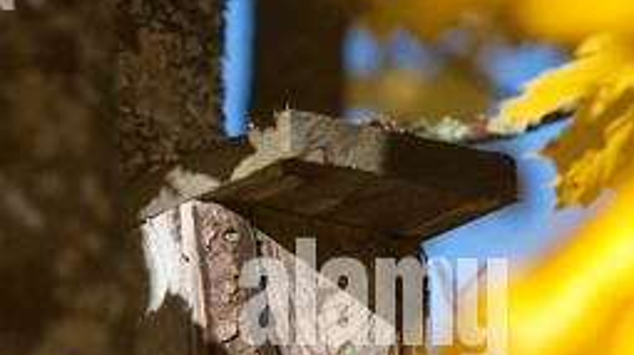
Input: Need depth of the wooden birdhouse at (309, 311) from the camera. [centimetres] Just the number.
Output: 129.8
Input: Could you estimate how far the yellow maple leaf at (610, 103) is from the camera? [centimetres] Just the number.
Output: 117.6
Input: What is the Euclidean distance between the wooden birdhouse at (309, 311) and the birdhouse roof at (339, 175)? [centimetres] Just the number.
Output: 8.6
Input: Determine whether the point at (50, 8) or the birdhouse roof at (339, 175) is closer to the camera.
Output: point at (50, 8)
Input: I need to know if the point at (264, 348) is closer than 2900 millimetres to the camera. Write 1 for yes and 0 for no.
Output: 1
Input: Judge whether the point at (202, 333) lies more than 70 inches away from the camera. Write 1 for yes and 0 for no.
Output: 0
